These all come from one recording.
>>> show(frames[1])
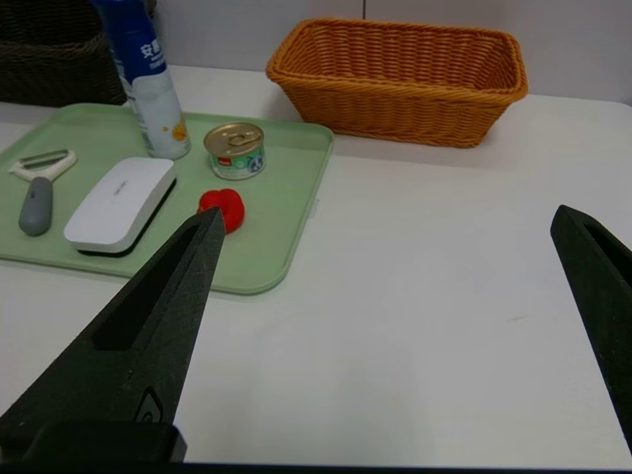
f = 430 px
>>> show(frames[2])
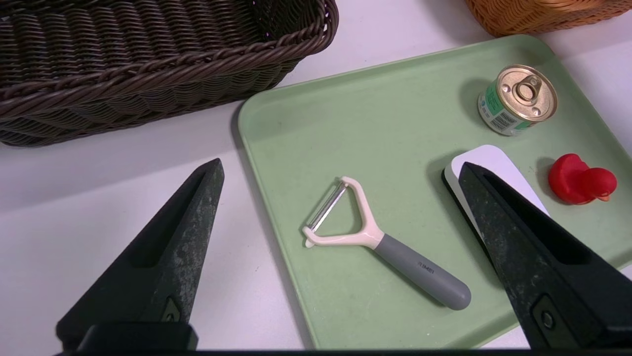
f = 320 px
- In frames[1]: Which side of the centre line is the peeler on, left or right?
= left
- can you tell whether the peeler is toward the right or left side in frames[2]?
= right
